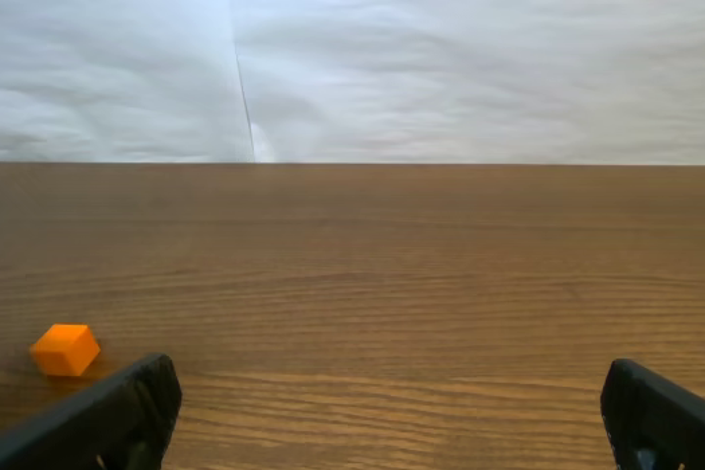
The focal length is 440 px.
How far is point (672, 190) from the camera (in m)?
0.56
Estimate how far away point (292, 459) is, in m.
0.26
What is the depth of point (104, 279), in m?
0.42
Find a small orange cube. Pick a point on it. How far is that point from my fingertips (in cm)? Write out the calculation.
Where the fingertips would meet: at (390, 381), depth: about 9.9 cm
Small orange cube: at (63, 351), depth: about 30.6 cm
Forward = object depth - fingertip depth = 30.6 - 9.9 = 20.7 cm
Right of the fingertips: about -22.8 cm
Down from the fingertips: about 4.3 cm
Distance = sqrt(forward^2 + right^2 + down^2) = sqrt(20.7^2 + (-22.8)^2 + 4.3^2) = 31.1 cm
